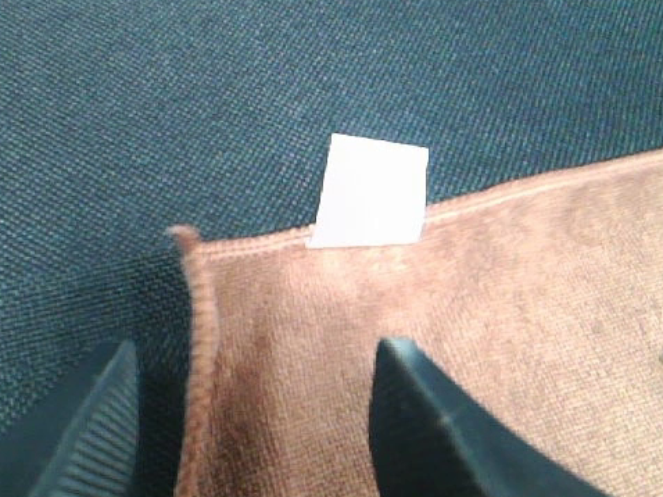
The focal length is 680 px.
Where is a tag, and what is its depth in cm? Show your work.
Pixel: (371, 192)
Opposite edges: (320, 190), (426, 206)
Size in the image = √((426 - 320)² + (206 - 190)²) = 107 px
True size ≈ 2.9 cm
Depth = focal length × true size / size in the image = 680 × 2.9 / 107 = 18.4 cm
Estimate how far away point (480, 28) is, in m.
0.219
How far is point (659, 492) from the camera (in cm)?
15.3
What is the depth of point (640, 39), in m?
0.222
